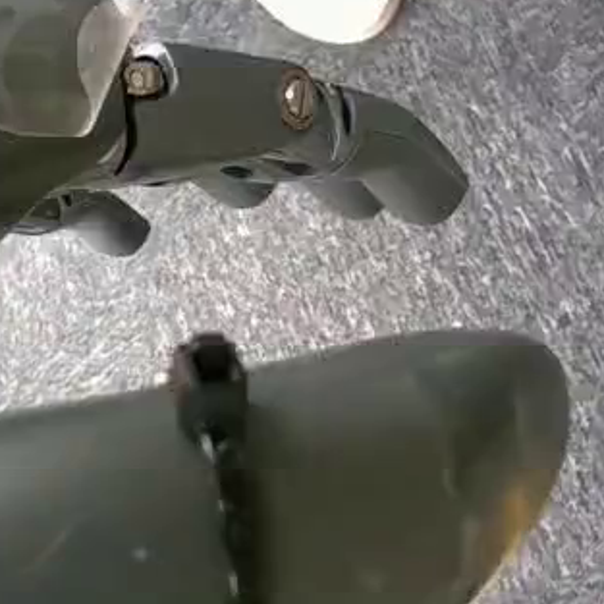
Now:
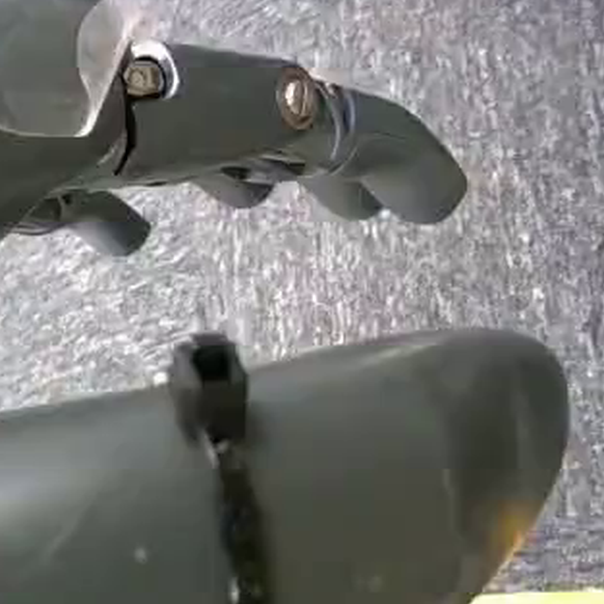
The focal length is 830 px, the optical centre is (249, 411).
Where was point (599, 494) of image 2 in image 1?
[587, 548]
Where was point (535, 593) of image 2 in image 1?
out of view
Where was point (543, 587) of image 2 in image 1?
out of view
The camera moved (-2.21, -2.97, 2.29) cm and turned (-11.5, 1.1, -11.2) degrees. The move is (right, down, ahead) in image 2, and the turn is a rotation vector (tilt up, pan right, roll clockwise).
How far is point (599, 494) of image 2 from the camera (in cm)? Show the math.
Same point in image 1: (587, 548)
Lens distortion: small
With the camera's turn undone = (587, 548) rotated by (11.5, -1.1, 11.2) degrees = (546, 440)
Parallax in y = 440 - 494 = -54 px
Pixels from centre = 440 - 411 = 29 px
Depth = (focal length * move down - pixels from centre * move ahead) / parallax = (830 * (-2.97) - 29 * 2.29) / (-54) = (-2465.1 - 66.41) / (-54) = -2531.51 / (-54) = 46.9 cm
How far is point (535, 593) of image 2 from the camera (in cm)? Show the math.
Same point in image 1: out of view, so can't triangulate
Depth ≈ 48.6 cm
